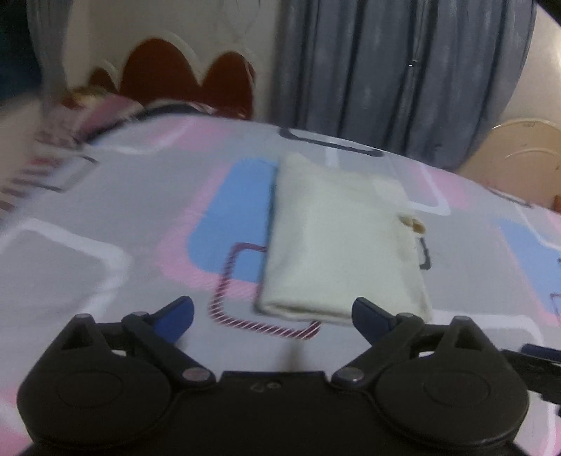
Q1. What's the z-distance of the rectangle near (340, 245) from the camera (cm)?
A1. 26.7 centimetres.

Q2. What's the z-distance of the spot at pixel (193, 70) from the camera (cm)?
A2. 122.5 centimetres.

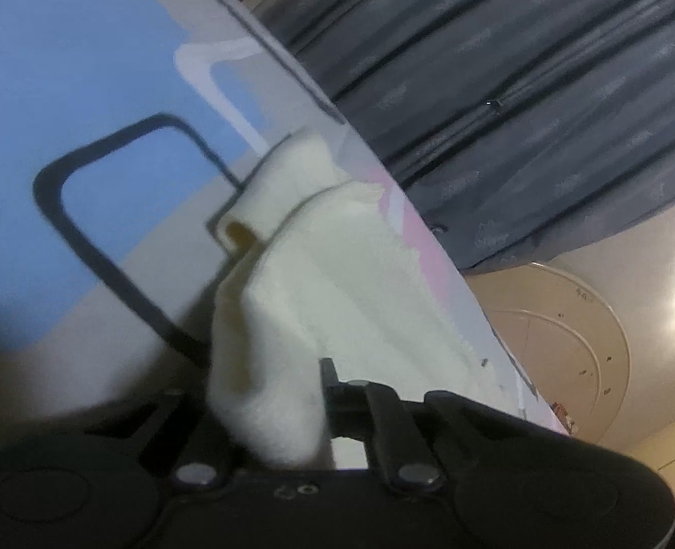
Q3. What's the z-distance of the spot at pixel (256, 82) from the camera (cm)?
A3. 27.6 centimetres.

Q4. What's the z-distance of the bedsheet near (39, 84) from the camera (cm)?
A4. 10.5 centimetres.

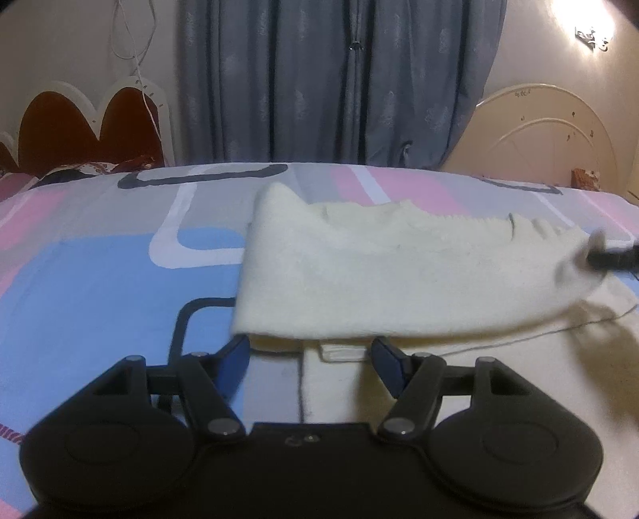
Q5. What's the z-distance of the scalloped red headboard near (80, 131) from the camera (cm)?
A5. 94.1 centimetres.

Q6. What's the z-distance of the patterned pink-blue-grey bedsheet near (100, 279) from the camera (cm)?
A6. 20.2 centimetres.

